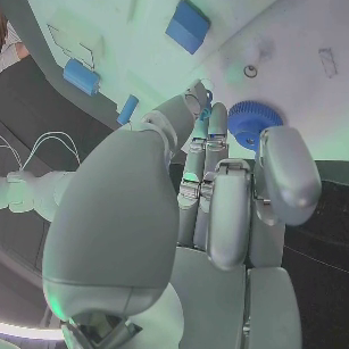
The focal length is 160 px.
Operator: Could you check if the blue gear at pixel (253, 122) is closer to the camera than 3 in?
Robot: No
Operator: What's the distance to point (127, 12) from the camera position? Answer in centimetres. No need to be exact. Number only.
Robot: 9
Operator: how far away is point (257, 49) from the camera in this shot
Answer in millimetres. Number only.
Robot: 78
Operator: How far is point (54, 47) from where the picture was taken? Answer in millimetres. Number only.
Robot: 193
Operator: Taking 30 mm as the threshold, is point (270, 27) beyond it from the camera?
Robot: Yes
